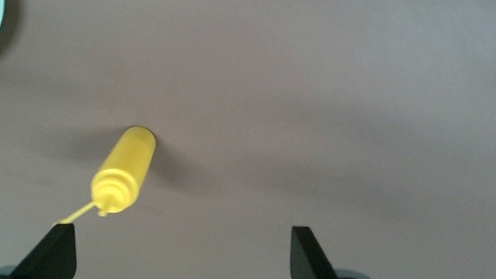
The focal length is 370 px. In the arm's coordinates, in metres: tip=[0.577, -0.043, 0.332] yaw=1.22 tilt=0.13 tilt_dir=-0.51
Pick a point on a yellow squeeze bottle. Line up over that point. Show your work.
Yellow squeeze bottle: pixel (116, 186)
Spot straight below the gripper: (204, 84)
Offset right in the image: about -0.087 m
Offset up in the image: about -0.074 m
Image right, in the arm's axes = (cos(yaw), sin(yaw)) = (cos(1.22), sin(1.22)) = (0.344, 0.939)
Image up, in the arm's axes = (-sin(yaw), cos(yaw)) = (-0.939, 0.344)
Move = offset right * image right + offset up * image up = -0.087 * (0.344, 0.939) + (-0.074) * (-0.939, 0.344) = (0.040, -0.107) m
Target = tip + move = (0.577, -0.043) + (0.040, -0.107) = (0.617, -0.150) m
Distance to move = sqrt(0.040^2 + (-0.107)^2) = 0.114 m
Lined up before moving (within 0.02 m)? 0.114 >= 0.02, so no
